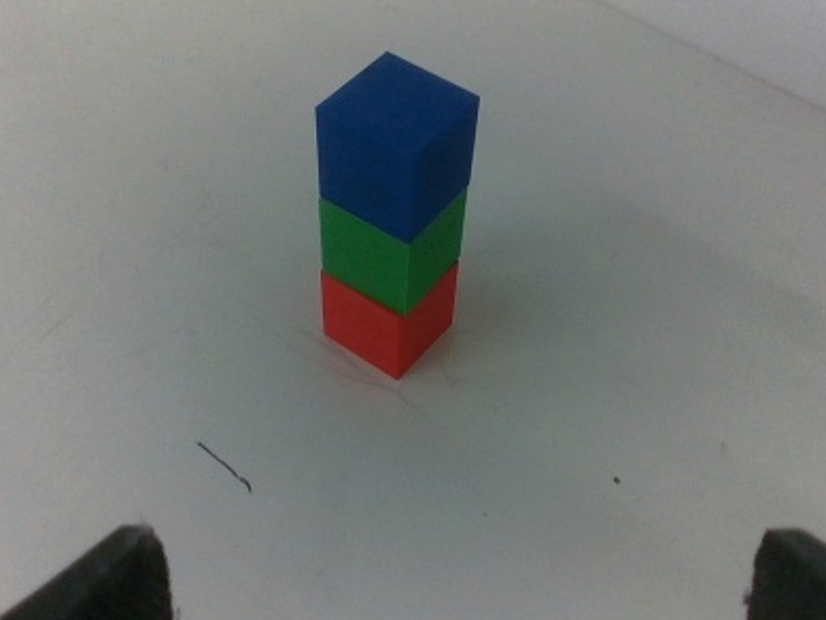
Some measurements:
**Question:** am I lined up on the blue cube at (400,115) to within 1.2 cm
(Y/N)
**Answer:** N

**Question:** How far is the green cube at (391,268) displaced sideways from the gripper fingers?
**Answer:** 1.7 cm to the left

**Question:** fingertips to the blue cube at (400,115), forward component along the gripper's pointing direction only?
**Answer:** 28.9 cm

